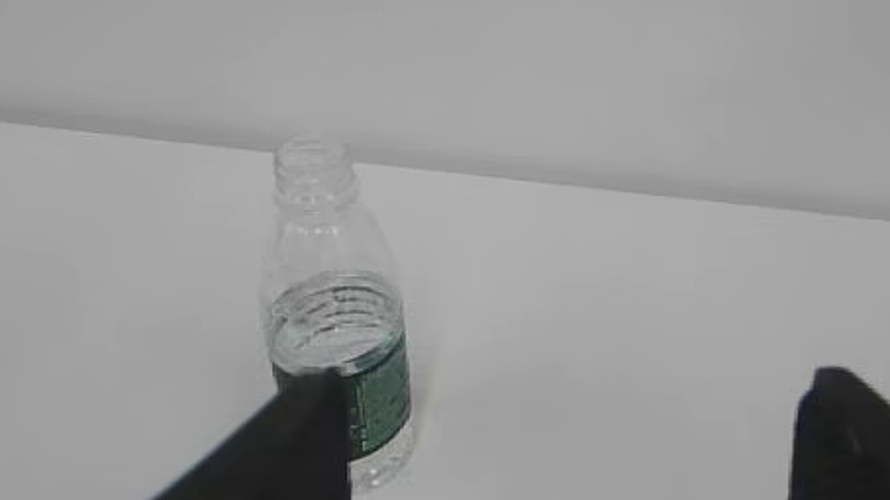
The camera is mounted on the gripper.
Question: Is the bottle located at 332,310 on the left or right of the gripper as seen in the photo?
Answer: left

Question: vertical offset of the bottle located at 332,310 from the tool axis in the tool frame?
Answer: 13.5 cm down

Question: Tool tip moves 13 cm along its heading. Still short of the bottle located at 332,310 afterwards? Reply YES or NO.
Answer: YES

